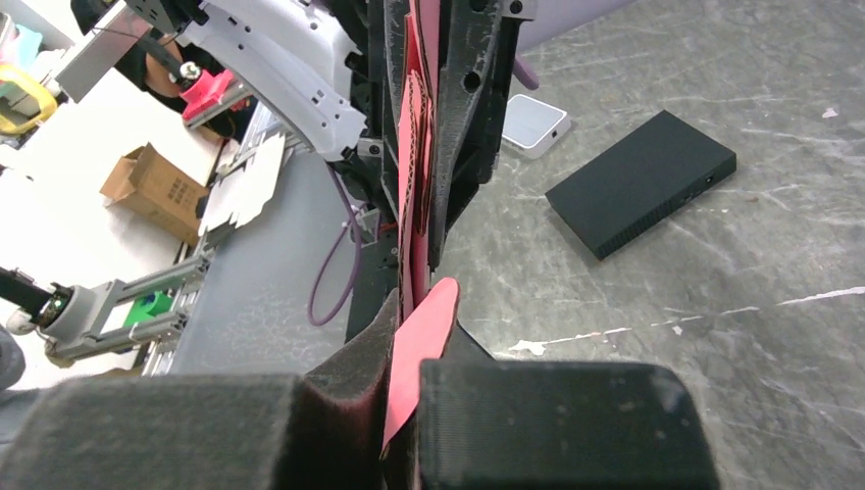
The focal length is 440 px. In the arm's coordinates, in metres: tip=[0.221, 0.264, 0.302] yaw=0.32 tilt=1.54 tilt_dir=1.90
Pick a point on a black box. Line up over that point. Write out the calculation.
Black box: at (668, 162)
Spot straight below the gripper: (606, 466)
Gap right in the picture ~ 0.128 m
Gap up in the picture ~ 0.261 m
Picture right, in the arm's axes = (cos(yaw), sin(yaw)) = (cos(0.32), sin(0.32)) = (0.949, 0.315)
Picture up, in the arm's axes = (-sin(yaw), cos(yaw)) = (-0.315, 0.949)
Move = gap right * picture right + gap up * picture up = 0.128 * (0.949, 0.315) + 0.261 * (-0.315, 0.949) = (0.039, 0.288) m
New position = tip + move = (0.221, 0.264) + (0.039, 0.288) = (0.260, 0.552) m
Distance to move = sqrt(0.039**2 + 0.288**2) = 0.291 m
Already lined up (within 0.02 m)? 0.291 >= 0.02, so no
